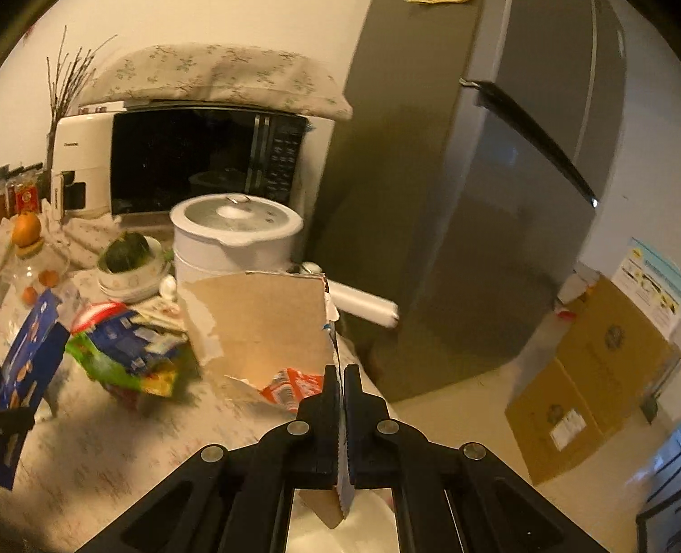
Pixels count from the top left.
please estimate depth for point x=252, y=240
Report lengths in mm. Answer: ~376 mm
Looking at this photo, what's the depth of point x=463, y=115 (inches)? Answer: ~15.1 in
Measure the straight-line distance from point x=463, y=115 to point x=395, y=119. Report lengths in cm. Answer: ~20.9 cm
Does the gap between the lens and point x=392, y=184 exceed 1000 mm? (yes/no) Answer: no
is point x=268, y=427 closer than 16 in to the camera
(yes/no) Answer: yes
